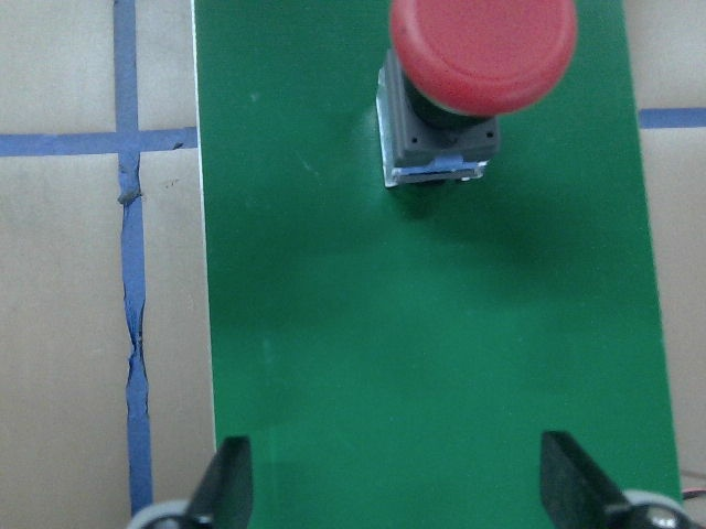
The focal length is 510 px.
### Are the gripper fingertips closer than 20 centimeters to the red button? Write 1 for yes and 0 for no.
1

